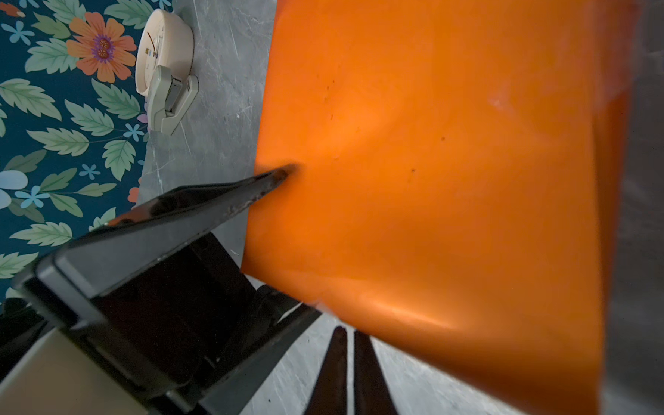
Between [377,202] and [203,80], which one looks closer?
[377,202]

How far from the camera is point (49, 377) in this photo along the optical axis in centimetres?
9.8

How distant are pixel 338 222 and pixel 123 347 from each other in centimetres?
9.8

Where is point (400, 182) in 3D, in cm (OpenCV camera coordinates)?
(2.3, -0.8, 8.0)

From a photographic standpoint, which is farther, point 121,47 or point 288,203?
point 121,47

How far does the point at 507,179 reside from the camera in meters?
0.061

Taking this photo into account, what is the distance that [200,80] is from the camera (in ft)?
1.216

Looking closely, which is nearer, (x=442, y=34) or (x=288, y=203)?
(x=442, y=34)

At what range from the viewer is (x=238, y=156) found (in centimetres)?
29.0

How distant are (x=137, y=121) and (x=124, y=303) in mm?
589

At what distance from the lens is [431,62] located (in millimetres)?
75

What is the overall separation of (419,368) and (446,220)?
117mm

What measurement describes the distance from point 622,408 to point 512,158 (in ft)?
0.384

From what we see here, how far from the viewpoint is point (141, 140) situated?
56.3 cm

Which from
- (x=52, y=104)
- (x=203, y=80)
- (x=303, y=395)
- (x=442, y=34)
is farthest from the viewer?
(x=52, y=104)

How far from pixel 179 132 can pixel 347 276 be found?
425 mm

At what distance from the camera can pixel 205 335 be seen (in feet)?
0.452

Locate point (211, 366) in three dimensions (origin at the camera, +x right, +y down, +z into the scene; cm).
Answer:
(-6.0, 7.5, 13.3)

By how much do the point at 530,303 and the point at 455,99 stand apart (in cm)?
5.2

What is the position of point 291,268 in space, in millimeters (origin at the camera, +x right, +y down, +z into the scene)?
(-16, 22, 103)

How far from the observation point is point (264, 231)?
0.118 meters

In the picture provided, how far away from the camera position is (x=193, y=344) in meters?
0.125

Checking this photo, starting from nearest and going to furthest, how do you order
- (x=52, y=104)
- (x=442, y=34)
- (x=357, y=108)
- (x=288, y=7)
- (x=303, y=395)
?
(x=442, y=34), (x=357, y=108), (x=288, y=7), (x=303, y=395), (x=52, y=104)
